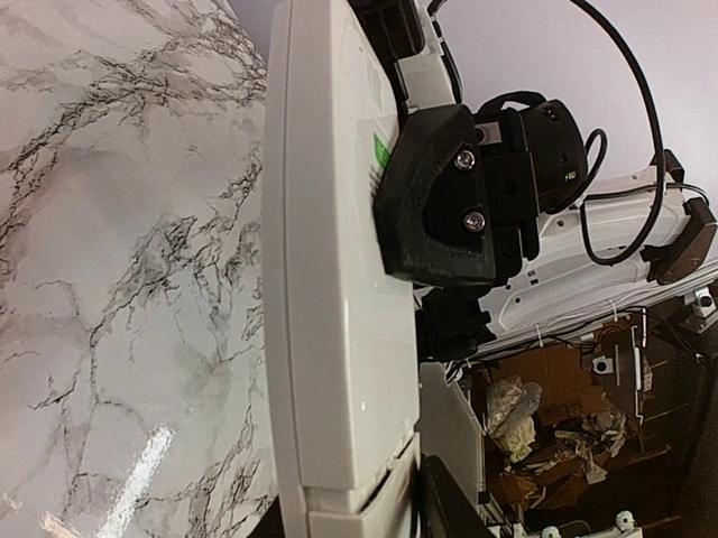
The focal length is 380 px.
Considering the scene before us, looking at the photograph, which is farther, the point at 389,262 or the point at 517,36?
the point at 517,36

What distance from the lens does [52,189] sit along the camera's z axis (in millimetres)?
161

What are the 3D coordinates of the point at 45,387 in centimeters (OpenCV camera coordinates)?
(-15.4, 5.3, 13.2)

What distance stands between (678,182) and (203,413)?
432mm

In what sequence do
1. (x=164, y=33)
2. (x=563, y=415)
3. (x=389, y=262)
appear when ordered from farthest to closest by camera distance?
(x=563, y=415)
(x=164, y=33)
(x=389, y=262)

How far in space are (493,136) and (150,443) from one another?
0.23m

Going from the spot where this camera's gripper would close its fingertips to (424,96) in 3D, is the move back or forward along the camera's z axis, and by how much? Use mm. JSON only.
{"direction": "forward", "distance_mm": 53}

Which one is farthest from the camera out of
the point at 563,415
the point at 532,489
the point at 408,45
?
the point at 532,489

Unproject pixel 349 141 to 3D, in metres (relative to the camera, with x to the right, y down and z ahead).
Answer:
(-0.003, -0.024, 0.065)

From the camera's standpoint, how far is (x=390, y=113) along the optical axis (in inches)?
3.83

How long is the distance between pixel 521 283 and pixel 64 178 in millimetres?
399

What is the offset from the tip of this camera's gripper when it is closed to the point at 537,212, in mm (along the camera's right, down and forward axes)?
(66, -78, 43)

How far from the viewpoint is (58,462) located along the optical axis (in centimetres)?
12.3

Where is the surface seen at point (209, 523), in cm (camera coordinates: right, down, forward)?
(-9.5, 15.0, 18.3)

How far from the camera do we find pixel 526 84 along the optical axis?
0.47 meters

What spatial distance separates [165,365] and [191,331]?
0.03 m

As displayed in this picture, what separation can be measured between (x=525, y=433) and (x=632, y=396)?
5.076 ft

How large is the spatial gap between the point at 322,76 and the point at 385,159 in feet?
0.09

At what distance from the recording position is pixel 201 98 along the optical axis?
0.31 m

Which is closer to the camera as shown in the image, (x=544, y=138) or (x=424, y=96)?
(x=424, y=96)

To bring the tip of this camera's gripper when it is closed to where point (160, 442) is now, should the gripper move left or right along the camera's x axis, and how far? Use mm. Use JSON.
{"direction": "left", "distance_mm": 118}

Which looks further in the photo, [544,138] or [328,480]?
[544,138]

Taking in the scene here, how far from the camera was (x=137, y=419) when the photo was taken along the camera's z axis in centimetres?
17.3

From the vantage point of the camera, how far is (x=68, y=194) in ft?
0.56

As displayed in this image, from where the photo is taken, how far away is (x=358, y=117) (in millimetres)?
71

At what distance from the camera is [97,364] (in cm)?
16.3

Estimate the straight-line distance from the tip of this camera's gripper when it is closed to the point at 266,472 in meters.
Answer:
0.19
